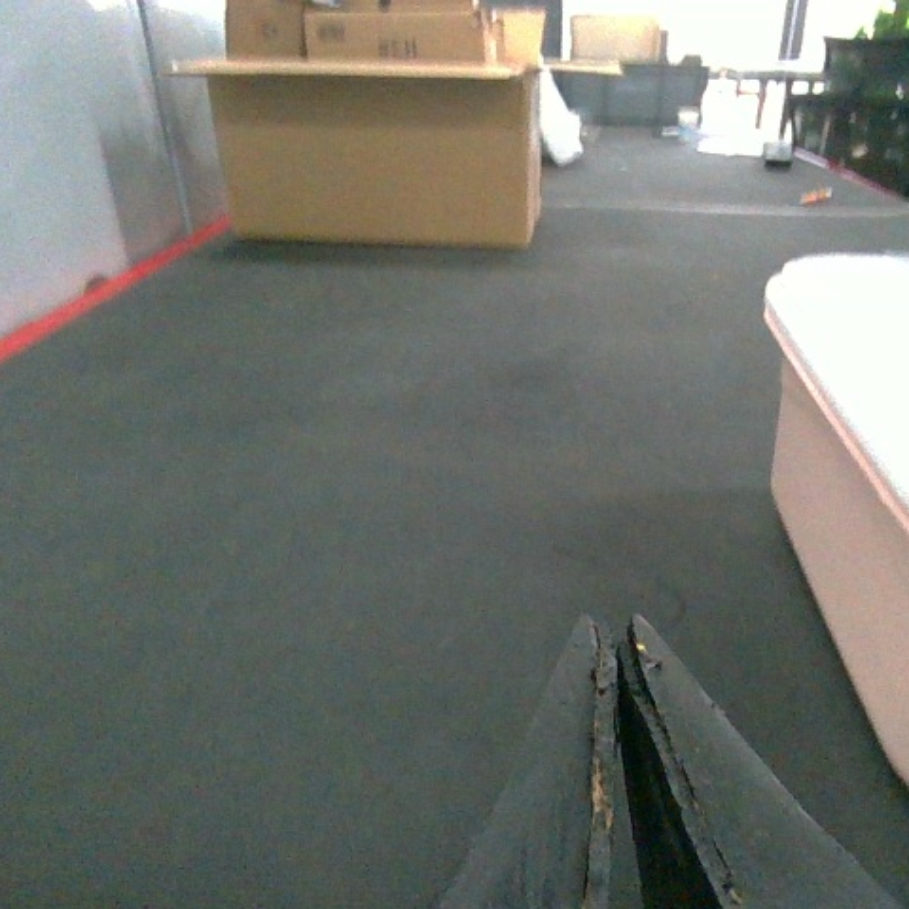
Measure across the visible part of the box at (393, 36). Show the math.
Real size ≈ 27.0 cm
Endpoints: (305, 36), (495, 36)
Size in pixels = 495 - 305 = 190 px
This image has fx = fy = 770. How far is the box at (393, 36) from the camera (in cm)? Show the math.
Distance from the camera = focal length × real size / size in pixels = 770 × 27.0 / 190 = 109.4 cm
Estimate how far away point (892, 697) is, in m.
0.32
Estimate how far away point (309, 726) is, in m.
0.36
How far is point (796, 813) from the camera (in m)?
0.07
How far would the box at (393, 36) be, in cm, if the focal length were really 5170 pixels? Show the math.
Distance from the camera = focal length × real size / size in pixels = 5170 × 27.0 / 190 = 734.7 cm
